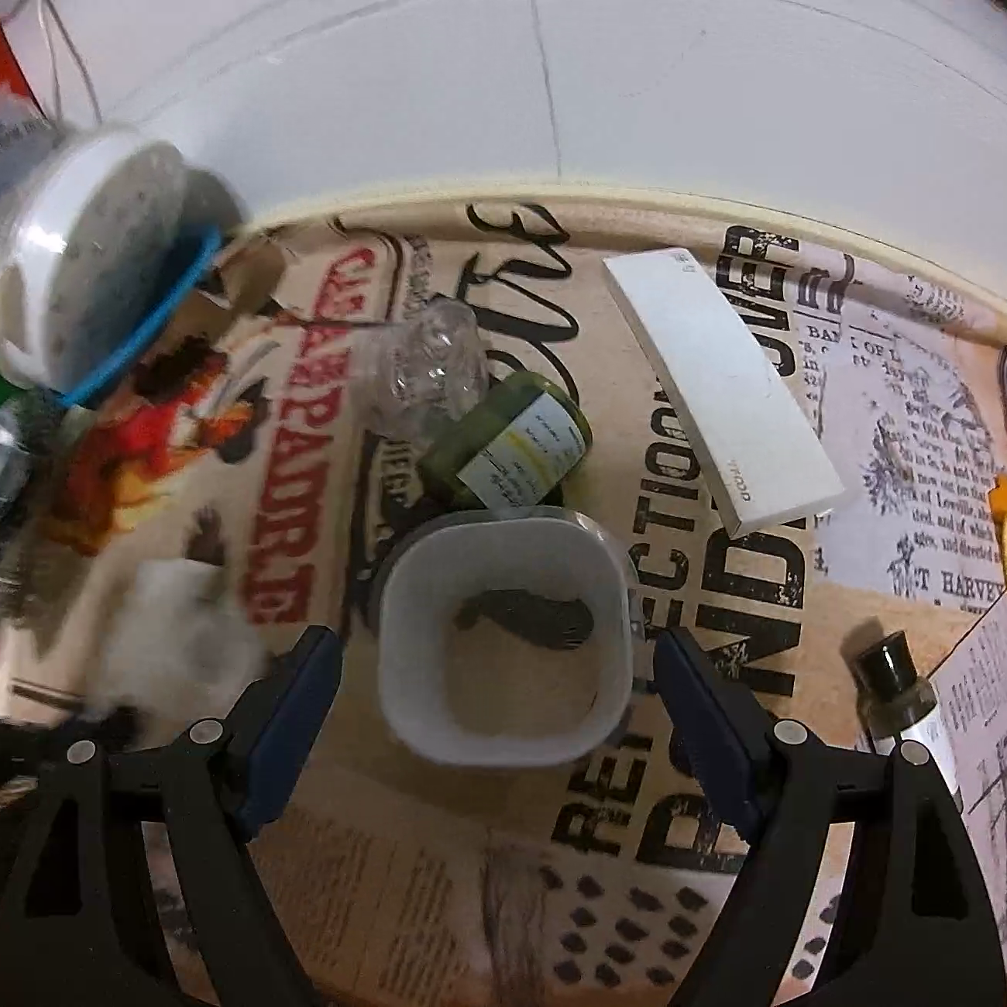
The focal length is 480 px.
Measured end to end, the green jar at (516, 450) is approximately 5.3 cm.
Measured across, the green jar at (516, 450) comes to 3.7 cm.
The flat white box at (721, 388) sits 17.4 cm from the camera.
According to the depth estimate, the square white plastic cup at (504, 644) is 15.9 cm from the camera.
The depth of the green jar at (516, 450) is 14.7 cm.
